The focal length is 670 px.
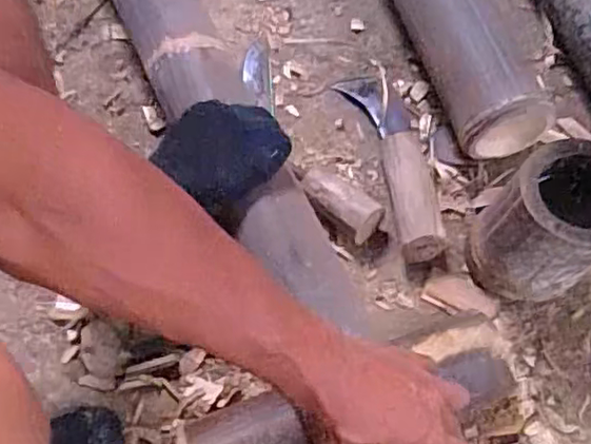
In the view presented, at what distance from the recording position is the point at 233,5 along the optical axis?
0.789 meters

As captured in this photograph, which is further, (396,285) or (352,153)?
(352,153)

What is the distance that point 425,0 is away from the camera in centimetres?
80.0

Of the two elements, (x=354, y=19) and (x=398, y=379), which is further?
(x=354, y=19)

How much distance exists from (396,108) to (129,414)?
1.345 feet

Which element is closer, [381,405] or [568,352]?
[381,405]

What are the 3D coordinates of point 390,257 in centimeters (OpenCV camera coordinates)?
(9.1, 3.4, 65.1)

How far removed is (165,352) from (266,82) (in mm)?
319

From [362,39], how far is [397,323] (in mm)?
338

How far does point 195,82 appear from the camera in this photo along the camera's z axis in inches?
26.69

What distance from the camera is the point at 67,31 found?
0.791m

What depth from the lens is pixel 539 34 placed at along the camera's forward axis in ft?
2.449

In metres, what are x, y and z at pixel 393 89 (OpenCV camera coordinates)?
(0.106, -0.144, 0.732)

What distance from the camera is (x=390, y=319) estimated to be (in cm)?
62.9

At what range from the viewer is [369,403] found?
17.12 inches

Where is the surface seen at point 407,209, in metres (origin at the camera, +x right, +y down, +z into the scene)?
(0.110, -0.013, 0.668)

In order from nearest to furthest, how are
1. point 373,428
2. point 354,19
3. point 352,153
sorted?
1. point 373,428
2. point 352,153
3. point 354,19

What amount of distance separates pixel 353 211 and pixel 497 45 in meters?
0.290

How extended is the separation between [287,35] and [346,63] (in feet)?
0.258

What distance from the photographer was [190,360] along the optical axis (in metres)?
0.611

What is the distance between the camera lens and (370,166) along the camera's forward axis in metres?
0.698

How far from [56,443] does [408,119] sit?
0.463m

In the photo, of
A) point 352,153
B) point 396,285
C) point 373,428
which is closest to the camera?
point 373,428
